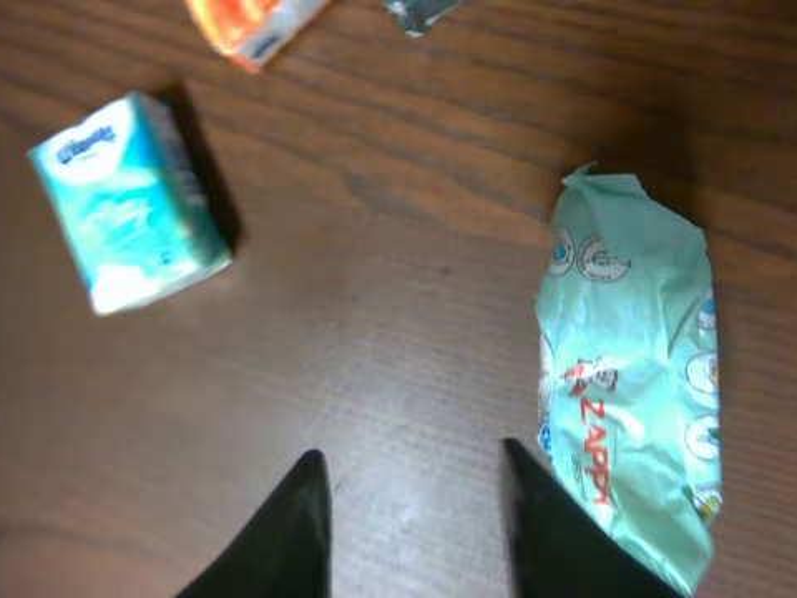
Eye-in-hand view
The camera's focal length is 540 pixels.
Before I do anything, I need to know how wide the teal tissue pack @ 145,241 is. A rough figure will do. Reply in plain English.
I'd estimate 0.05m.
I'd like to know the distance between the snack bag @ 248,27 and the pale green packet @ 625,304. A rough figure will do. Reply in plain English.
My estimate is 0.16m.
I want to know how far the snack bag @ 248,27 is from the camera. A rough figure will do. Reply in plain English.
It's roughly 0.19m from the lens.
